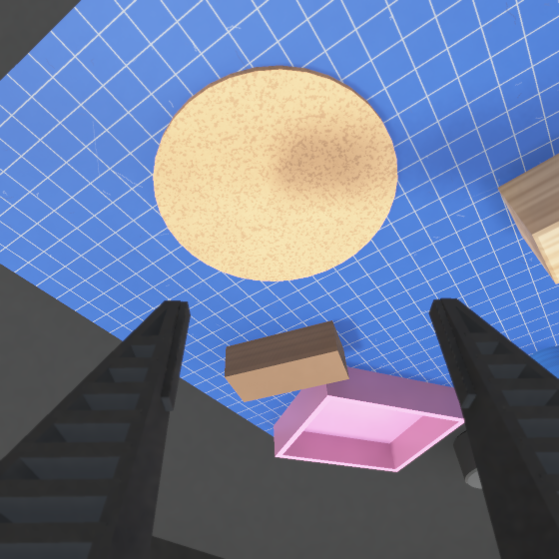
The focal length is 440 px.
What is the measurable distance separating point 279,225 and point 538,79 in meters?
0.110

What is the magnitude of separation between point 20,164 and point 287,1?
11.6cm

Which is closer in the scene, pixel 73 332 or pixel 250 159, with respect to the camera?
pixel 250 159

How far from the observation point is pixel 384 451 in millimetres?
343

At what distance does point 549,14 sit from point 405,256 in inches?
4.18

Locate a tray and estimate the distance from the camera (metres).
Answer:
[366, 425], 0.327 metres

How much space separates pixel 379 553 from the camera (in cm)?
59.2

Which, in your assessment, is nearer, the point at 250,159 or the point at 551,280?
the point at 250,159

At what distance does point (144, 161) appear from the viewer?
0.171m

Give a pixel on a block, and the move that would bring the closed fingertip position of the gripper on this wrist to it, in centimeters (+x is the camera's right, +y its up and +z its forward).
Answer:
[285, 362], offset (-0.6, -3.7, 10.3)

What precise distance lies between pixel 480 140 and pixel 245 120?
9.2 cm

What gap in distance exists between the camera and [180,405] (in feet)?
0.985

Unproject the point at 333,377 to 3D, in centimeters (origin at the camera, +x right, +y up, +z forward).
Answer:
(3.1, -5.6, 24.7)

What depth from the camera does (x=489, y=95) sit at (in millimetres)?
159

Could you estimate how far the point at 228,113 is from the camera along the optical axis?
6.10 inches

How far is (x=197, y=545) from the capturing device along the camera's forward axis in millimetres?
528

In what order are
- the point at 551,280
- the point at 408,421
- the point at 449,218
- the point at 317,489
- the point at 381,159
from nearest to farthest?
the point at 381,159
the point at 449,218
the point at 551,280
the point at 408,421
the point at 317,489

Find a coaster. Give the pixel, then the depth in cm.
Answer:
(275, 174), 17.3 cm

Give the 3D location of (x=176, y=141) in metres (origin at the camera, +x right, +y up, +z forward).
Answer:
(-0.038, 0.051, 0.161)

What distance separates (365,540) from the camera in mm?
546
